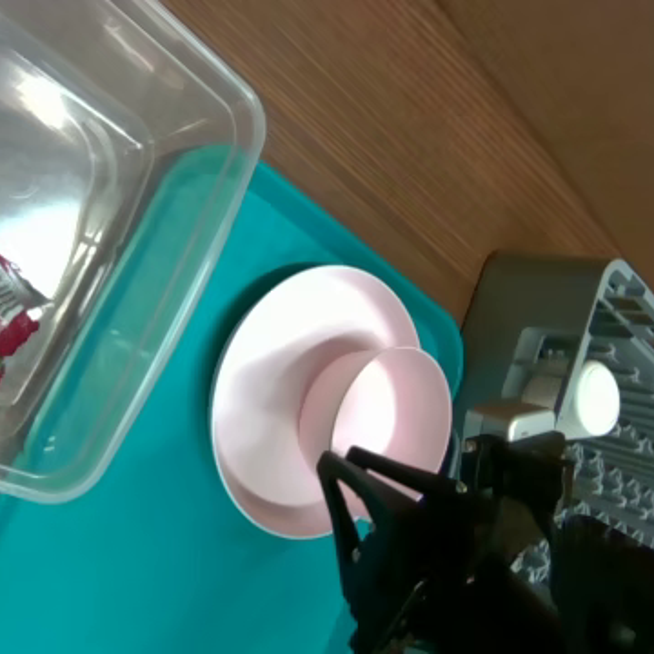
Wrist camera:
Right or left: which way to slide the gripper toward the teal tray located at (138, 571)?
left
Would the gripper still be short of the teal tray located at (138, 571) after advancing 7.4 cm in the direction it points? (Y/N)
Y.
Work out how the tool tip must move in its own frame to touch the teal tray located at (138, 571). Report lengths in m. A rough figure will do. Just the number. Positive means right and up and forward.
[-0.08, -0.21, 0.18]
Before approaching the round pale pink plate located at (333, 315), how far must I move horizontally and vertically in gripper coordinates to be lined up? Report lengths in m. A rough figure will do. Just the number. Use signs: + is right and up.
[0.04, -0.10]
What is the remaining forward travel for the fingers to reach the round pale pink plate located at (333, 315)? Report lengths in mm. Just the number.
307
